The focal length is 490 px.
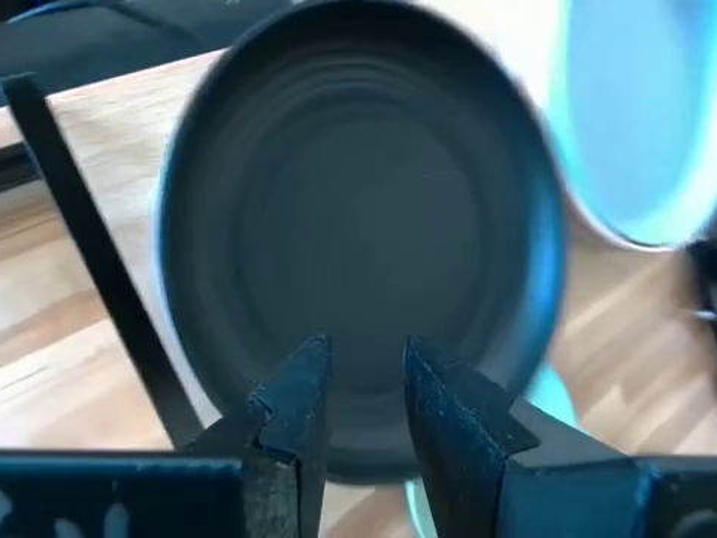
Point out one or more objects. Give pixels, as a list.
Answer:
- black plate (357, 224)

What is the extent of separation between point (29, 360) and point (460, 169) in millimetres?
275

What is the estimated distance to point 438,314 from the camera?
23.0 centimetres

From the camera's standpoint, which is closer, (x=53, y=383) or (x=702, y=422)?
(x=53, y=383)

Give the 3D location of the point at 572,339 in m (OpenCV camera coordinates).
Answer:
(0.231, 0.077, 0.534)

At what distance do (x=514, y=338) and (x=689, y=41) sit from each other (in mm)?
245

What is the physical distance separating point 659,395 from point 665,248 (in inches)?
16.02

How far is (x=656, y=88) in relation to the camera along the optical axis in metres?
0.31

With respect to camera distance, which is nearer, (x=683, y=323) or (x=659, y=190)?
(x=659, y=190)

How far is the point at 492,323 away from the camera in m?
0.24

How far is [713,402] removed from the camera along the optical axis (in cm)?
67.7

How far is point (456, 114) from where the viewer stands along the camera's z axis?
223 mm

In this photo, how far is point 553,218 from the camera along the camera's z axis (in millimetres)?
231

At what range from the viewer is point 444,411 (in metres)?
0.08

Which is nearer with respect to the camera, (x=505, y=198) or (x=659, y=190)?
(x=505, y=198)

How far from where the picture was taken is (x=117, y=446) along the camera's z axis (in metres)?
0.31

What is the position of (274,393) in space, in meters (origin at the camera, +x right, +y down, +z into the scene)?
(-0.013, 0.019, 0.074)

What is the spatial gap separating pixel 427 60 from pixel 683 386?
62.9cm
